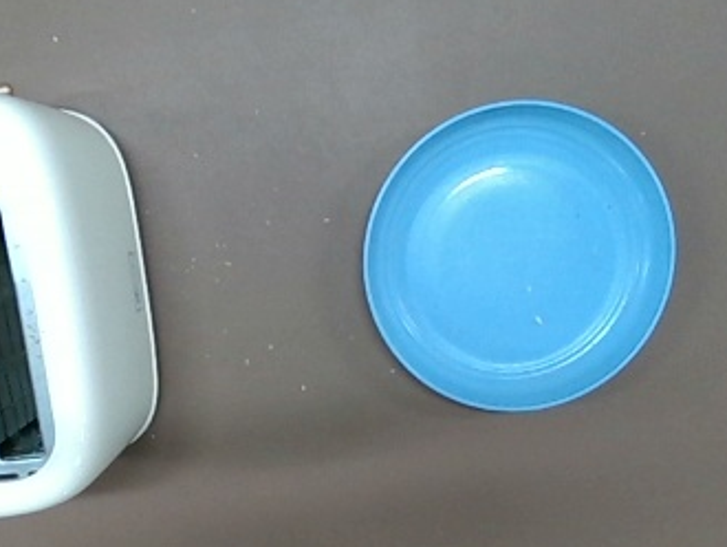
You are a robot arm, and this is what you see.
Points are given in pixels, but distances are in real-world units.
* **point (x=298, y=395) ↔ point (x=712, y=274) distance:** 28.9 cm.
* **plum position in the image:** Not in frame.
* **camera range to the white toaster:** 42.4 cm.
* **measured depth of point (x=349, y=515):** 59.9 cm.
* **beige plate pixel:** Beige plate not found.
